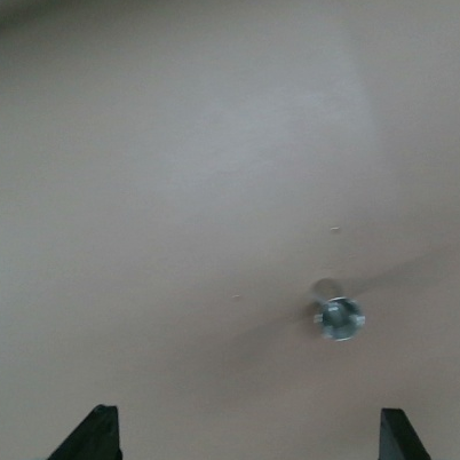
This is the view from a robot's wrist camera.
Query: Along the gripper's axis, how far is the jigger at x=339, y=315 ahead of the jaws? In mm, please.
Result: 335 mm or so.
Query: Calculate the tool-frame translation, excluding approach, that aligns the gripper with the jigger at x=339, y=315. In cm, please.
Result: Go 7.7 cm right and 4.4 cm down.
